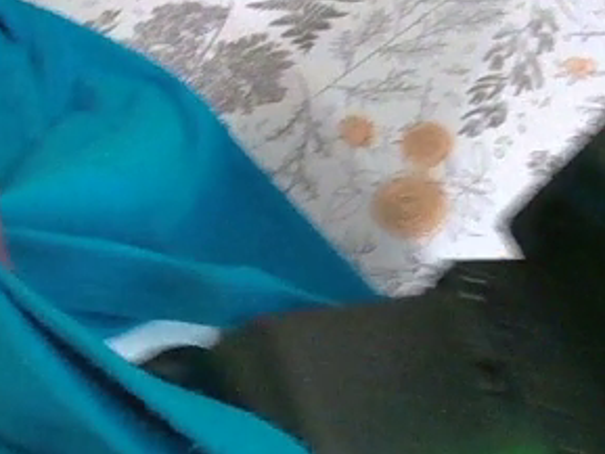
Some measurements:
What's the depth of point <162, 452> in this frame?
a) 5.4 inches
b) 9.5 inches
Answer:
a
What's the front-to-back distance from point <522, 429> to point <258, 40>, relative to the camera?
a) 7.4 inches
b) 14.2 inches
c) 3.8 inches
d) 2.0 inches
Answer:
b
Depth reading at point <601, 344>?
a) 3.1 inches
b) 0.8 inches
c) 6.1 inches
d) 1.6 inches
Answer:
c
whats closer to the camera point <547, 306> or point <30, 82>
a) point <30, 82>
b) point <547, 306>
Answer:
b
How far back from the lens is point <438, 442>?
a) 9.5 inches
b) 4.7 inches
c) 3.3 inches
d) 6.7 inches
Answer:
b
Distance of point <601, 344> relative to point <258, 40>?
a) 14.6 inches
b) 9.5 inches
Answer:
a
